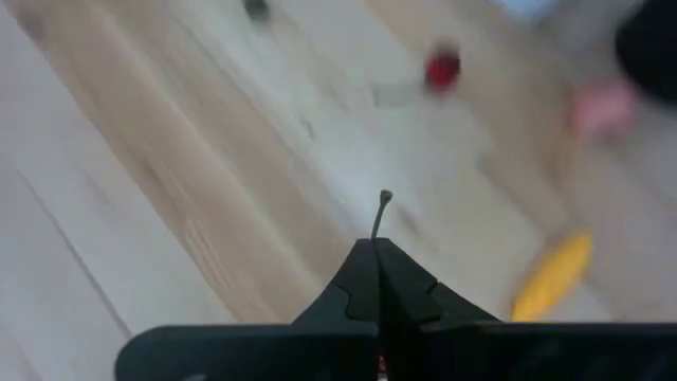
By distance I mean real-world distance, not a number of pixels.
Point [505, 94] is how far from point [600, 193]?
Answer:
roughly 3.1 inches
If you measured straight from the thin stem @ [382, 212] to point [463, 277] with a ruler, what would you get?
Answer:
roughly 2.2 inches
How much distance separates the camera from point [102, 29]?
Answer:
roughly 8.2 inches
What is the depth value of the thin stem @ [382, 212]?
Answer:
roughly 7.5 inches
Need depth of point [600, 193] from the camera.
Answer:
roughly 7.8 inches
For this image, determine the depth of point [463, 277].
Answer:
roughly 7.2 inches
